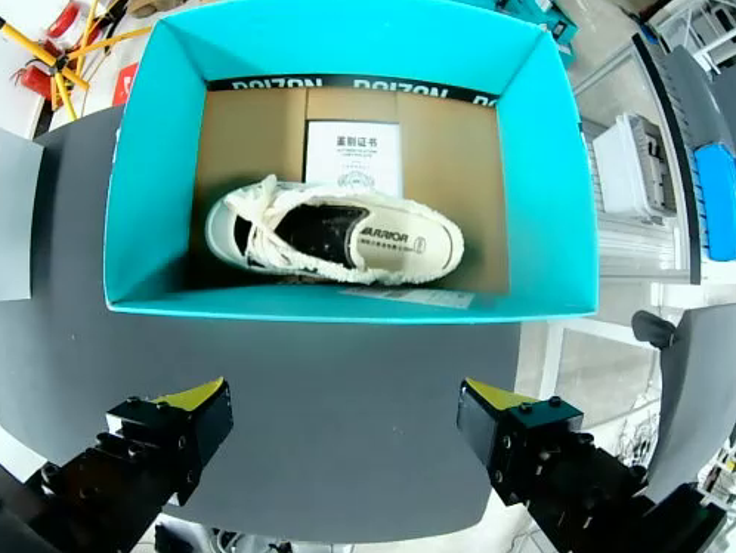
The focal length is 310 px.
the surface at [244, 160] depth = 33.6 cm
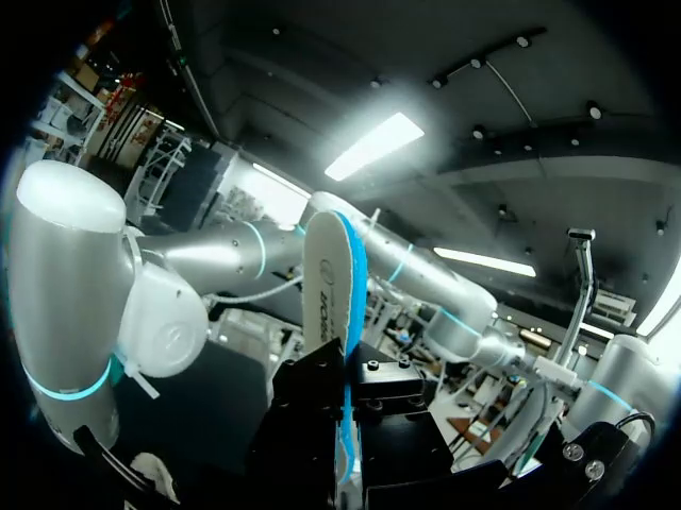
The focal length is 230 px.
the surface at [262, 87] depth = 252.8 cm
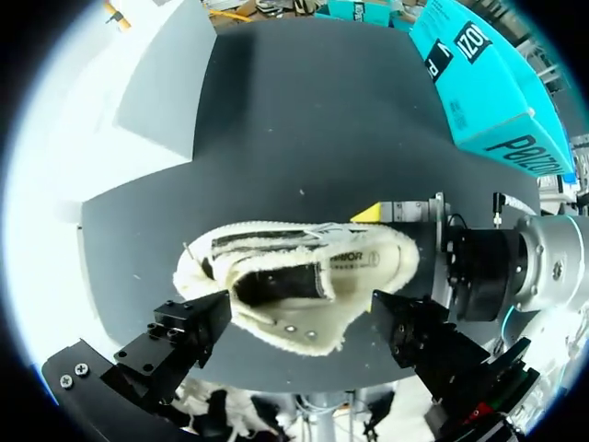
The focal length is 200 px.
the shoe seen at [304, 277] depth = 15.9 cm
